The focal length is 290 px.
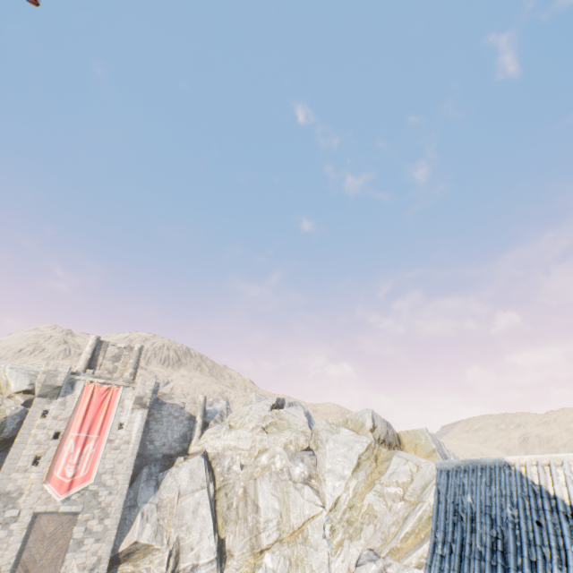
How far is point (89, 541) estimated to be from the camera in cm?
2217

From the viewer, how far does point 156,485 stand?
27.3 m

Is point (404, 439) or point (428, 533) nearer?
point (428, 533)

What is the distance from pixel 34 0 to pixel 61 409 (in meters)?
31.0

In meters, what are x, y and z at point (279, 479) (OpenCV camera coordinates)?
(-0.61, 17.53, 26.03)

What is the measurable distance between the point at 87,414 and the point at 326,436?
2224 centimetres

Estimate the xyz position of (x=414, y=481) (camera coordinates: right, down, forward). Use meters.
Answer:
(9.63, 14.60, 21.48)

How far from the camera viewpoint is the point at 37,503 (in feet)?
70.8

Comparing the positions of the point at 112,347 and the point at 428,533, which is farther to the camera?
the point at 112,347

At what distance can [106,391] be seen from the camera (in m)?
27.1

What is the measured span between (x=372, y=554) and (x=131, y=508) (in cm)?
2067

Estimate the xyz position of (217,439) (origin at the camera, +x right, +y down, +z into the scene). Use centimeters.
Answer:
(-764, 1682, 3156)

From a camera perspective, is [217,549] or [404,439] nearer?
[217,549]

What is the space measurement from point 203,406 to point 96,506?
1259 centimetres

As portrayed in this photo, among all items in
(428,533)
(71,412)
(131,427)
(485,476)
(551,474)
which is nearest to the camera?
(551,474)

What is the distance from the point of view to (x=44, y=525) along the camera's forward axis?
843 inches

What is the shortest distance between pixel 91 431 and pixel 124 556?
33.2 feet

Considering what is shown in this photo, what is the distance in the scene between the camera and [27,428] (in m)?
23.2

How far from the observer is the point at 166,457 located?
30000 mm

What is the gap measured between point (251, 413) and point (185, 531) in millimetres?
12707

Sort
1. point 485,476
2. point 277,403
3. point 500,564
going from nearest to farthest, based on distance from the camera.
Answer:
point 500,564, point 485,476, point 277,403

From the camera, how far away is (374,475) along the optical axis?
81.6 ft

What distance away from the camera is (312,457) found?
27922 mm
